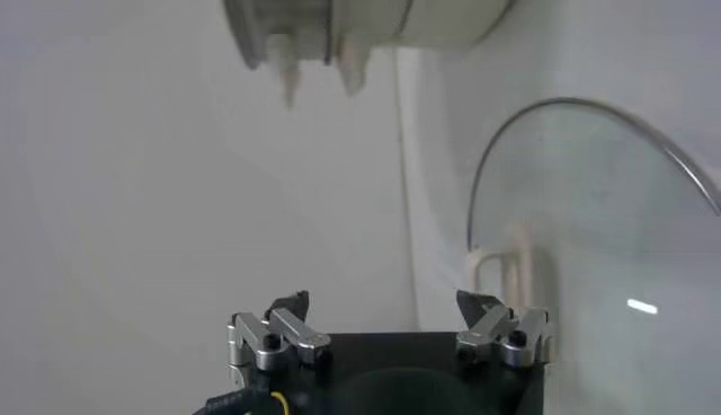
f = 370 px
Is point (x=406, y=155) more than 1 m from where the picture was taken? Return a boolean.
False
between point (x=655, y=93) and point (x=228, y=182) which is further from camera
Point (x=228, y=182)
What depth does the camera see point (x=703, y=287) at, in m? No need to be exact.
0.18 m
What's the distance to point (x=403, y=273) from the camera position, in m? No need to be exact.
0.71 m
